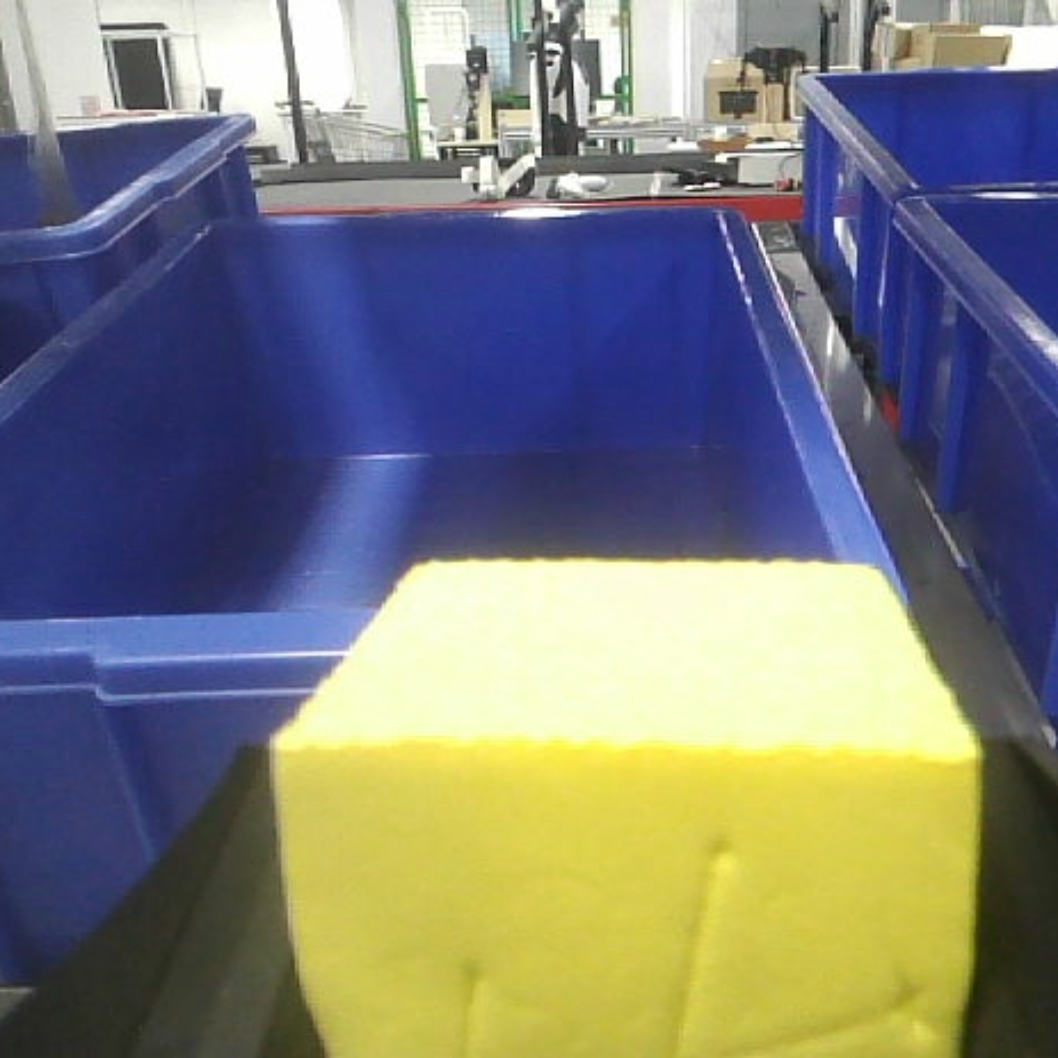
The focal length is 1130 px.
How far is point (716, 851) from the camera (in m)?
0.075
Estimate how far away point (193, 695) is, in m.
0.335
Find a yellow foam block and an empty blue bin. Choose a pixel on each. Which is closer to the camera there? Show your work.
Yellow foam block: pixel (629, 666), depth ~ 8.2 cm
Empty blue bin: pixel (476, 492), depth ~ 77.7 cm
Compare the depths: 8.2 < 77.7
Closer: yellow foam block
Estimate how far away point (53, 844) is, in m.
0.388
